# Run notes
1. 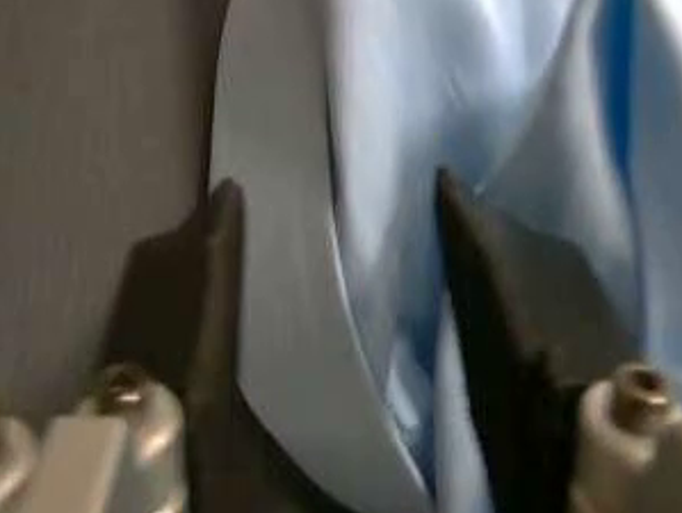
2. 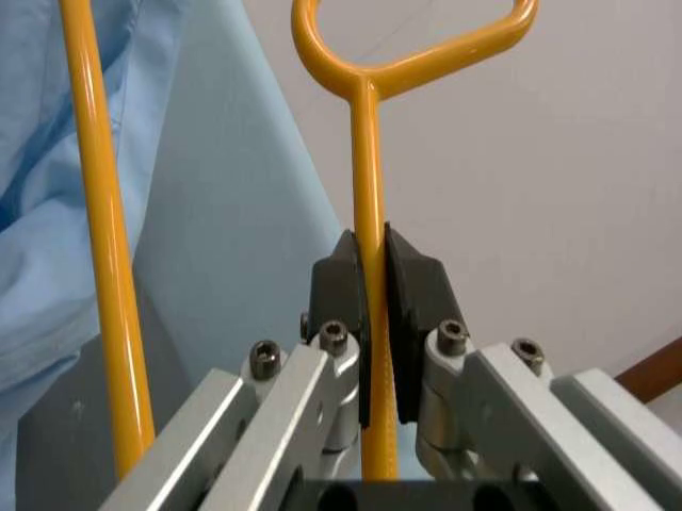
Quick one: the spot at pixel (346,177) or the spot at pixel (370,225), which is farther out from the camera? the spot at pixel (346,177)
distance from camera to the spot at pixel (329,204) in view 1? 14.7 centimetres
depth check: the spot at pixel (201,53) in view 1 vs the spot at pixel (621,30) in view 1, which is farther the spot at pixel (201,53) in view 1
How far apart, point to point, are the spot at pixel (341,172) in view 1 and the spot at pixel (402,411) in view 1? 3.9 centimetres
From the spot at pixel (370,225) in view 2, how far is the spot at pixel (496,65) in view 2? 74.0 centimetres
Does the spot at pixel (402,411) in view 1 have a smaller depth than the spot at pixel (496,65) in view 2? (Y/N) Y
